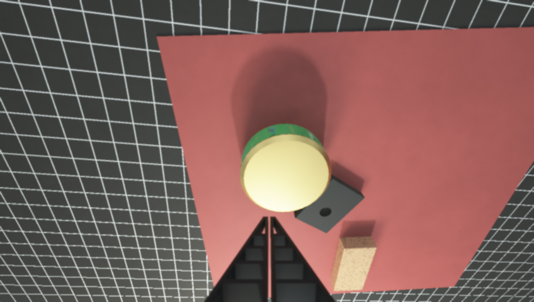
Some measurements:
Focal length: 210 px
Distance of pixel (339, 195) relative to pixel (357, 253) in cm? 9
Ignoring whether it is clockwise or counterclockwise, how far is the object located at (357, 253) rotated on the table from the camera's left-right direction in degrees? 90
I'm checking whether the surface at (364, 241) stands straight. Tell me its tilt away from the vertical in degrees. 0
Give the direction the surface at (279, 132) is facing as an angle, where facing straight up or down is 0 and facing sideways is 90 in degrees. 89
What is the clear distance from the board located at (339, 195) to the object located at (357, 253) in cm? 3
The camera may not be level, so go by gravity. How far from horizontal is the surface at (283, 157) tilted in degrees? 0
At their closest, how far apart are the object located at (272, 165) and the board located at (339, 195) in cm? 1
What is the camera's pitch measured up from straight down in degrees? 27
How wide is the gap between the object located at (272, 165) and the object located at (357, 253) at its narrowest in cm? 10
